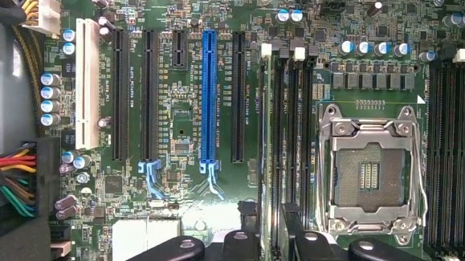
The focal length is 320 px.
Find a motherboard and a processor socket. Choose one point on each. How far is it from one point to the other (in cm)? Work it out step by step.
Motherboard: at (218, 85), depth ≈ 22.6 cm
Processor socket: at (370, 189), depth ≈ 23.1 cm
Gap across the image ≈ 13.4 cm
Depth gap = 23.1 − 22.6 = 0.5 cm
Straight-line distance = √(gap across the image² + depth gap²) = √(13.4² + 0.5²) = 13.4 cm
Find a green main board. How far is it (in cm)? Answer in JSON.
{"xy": [245, 3], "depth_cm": 22.6}
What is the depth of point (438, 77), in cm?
22.9
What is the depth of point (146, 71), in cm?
21.8
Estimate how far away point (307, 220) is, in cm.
22.8
